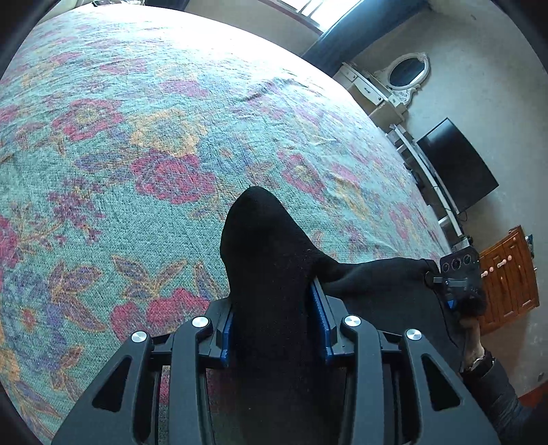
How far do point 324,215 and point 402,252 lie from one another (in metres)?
0.20

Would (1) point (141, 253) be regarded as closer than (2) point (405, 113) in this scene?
Yes

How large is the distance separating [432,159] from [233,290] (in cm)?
220.2

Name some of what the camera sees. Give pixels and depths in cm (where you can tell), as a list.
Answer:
- black pants [267,260]: 10.9 cm
- black TV [456,164]
- floral bedspread [137,144]: 13.5 cm
- oval mirror [404,75]
- wooden cabinet [507,274]

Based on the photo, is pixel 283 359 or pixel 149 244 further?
pixel 149 244

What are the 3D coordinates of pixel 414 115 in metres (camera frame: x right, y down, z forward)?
(1.658, -1.354, 1.819)

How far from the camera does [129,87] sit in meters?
0.16

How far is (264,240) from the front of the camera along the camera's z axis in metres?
0.11

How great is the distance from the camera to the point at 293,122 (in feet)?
1.07

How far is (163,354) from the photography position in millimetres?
60

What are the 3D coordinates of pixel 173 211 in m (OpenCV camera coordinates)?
(-0.066, -0.012, 0.129)

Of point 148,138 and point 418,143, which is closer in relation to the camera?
point 148,138

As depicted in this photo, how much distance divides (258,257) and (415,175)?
6.999 ft

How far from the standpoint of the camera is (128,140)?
0.431ft

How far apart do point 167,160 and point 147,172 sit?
0.02 metres

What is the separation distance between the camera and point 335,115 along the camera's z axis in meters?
0.54

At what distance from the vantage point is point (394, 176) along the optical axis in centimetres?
57.4

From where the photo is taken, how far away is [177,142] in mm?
160
